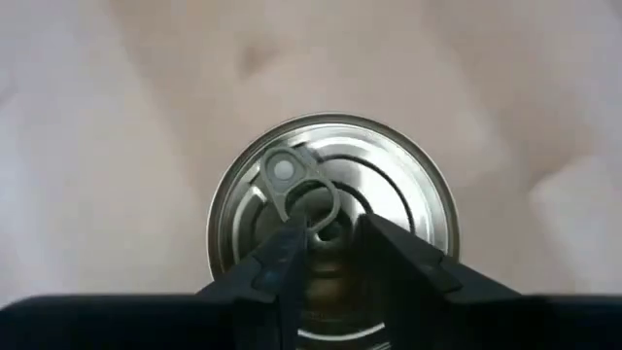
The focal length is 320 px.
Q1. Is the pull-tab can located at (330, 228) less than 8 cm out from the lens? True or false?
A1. False.

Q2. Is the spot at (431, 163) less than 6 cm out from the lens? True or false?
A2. False.

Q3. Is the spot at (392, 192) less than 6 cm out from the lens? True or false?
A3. False.

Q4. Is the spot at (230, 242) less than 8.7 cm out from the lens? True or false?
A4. False.

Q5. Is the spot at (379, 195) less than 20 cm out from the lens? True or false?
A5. True.

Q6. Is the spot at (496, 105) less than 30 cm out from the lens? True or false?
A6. True.

